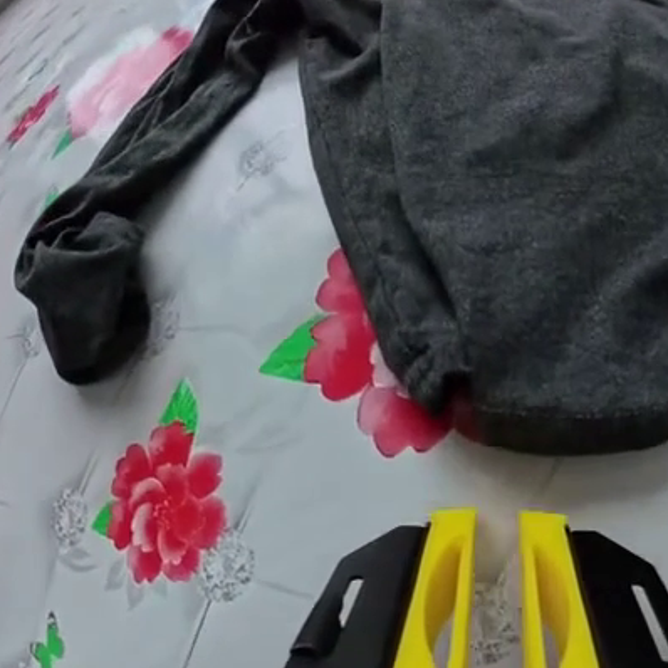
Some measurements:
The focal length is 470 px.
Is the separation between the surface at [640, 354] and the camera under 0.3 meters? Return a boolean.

True

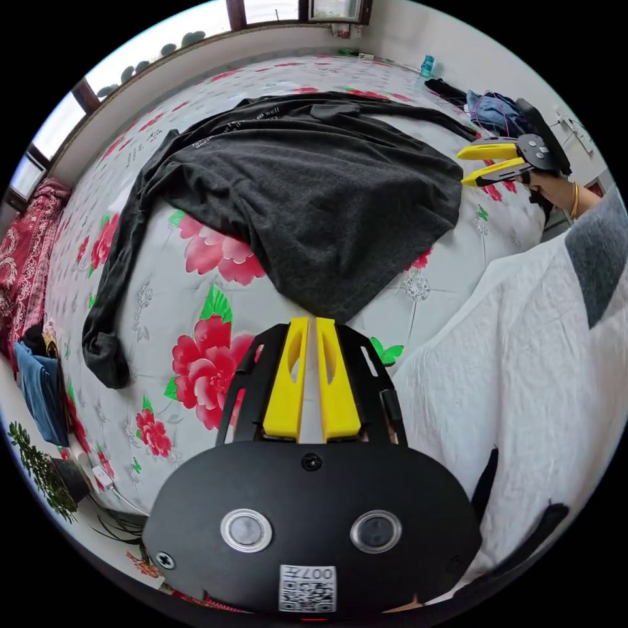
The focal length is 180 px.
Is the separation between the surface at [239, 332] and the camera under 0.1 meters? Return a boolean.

False

